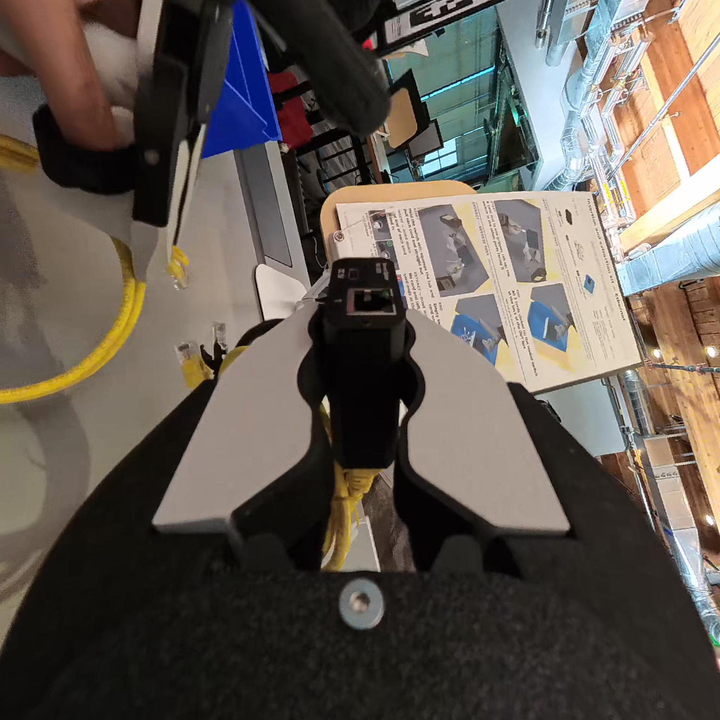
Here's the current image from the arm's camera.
Input: Camera-to-printed sheet at [499, 282] range, in centimetres?
Output: 50.4cm
Input: what depth is the black switch at [363, 360] at
Measure in centimetres.
Output: 10.1cm
Input: Tell me the distance from the viewpoint to the spot at [125, 476]. Measure in centimetres.
Output: 7.1cm
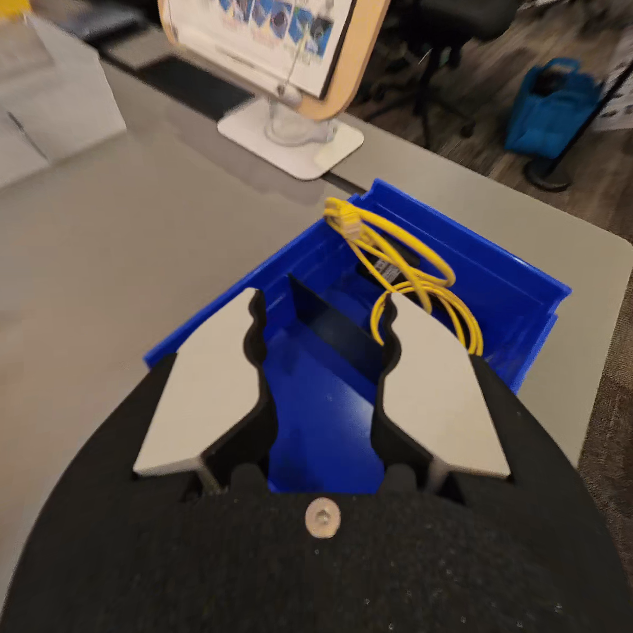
Input: Camera-to-blue bin at [504, 270] range, in centimetres?
Output: 27.1cm
Input: what depth is the spot at [270, 3] at
Measure in centimetres.
Output: 32.3cm
Input: Tell me the distance from the viewpoint to the spot at [74, 120]. Measure in centimetres.
Output: 45.3cm
